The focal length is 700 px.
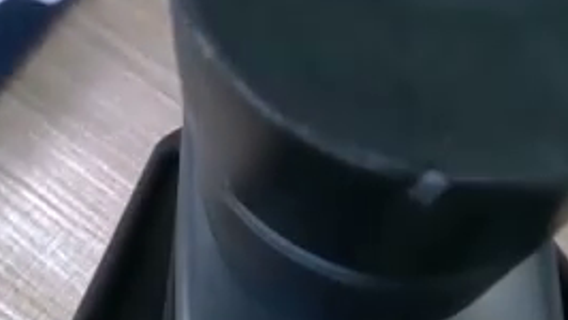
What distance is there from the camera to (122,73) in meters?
0.27

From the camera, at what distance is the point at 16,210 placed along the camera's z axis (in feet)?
0.79

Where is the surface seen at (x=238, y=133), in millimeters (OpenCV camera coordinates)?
(-3, -2, 46)

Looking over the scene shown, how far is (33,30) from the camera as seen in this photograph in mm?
254

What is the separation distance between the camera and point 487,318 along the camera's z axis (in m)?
0.07

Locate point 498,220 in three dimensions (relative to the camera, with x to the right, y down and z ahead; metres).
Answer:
(0.013, 0.004, 0.045)

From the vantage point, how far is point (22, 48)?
27.0 centimetres

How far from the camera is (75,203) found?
243 mm

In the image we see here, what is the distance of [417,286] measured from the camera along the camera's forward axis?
56mm

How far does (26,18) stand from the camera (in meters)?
0.25

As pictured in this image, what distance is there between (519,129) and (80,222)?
21.7cm

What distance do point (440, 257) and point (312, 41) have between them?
0.02m

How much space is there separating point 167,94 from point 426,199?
0.23 m

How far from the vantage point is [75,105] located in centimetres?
26.2

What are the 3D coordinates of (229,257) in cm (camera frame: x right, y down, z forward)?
(-0.5, 0.9, 6.7)
